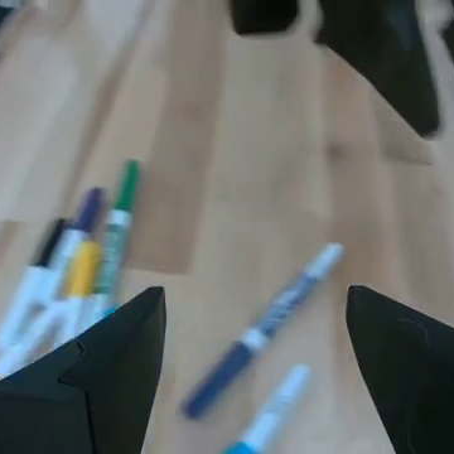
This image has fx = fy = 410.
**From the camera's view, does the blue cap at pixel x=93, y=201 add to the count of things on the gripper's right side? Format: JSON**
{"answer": "no"}

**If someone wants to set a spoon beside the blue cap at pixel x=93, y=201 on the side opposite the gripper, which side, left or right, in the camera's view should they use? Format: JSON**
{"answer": "left"}

